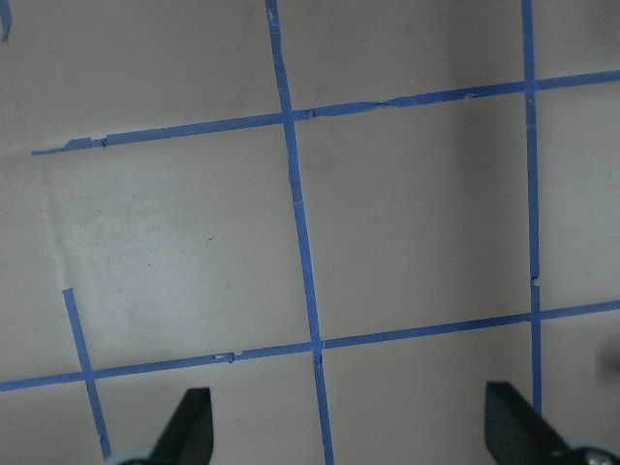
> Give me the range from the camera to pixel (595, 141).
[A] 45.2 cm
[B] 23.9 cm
A
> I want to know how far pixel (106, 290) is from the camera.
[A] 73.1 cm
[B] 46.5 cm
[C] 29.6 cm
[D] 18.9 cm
B
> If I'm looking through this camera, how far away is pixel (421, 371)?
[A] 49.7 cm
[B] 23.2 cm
A
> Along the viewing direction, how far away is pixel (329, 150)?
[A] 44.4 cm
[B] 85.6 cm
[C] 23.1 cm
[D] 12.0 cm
A
